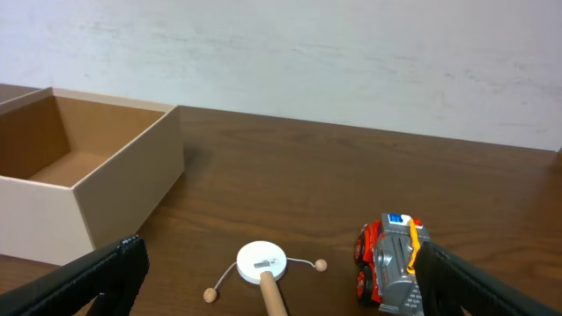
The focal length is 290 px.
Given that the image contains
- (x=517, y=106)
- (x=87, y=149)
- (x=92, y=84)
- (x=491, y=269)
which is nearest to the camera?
(x=491, y=269)

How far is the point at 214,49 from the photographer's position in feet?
1.85

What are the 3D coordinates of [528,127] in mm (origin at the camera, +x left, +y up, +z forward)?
(-510, 63, 586)

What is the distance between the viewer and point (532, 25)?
49.6 cm

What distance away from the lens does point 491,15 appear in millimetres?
492

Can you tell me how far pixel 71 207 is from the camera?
215 millimetres

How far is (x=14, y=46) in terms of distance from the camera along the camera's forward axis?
59.7 cm

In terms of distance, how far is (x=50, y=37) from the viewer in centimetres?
57.9

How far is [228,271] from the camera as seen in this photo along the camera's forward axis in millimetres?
277

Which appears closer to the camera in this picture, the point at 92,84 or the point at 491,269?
the point at 491,269

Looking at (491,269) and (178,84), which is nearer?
(491,269)

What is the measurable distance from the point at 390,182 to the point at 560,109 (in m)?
0.42

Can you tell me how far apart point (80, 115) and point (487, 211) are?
0.58 metres

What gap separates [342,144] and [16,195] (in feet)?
1.49

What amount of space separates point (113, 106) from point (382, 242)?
367mm

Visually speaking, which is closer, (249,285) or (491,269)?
(249,285)

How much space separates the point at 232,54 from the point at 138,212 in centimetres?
37.9

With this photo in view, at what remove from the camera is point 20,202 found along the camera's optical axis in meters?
0.22

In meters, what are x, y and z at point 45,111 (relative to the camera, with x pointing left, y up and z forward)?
(0.309, 0.061, 0.368)

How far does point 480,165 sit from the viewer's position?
515 millimetres

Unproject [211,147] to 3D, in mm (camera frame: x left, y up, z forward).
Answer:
(116, 18, 479)

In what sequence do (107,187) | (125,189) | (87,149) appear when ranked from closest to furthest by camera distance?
(107,187) → (125,189) → (87,149)

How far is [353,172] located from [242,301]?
0.894ft
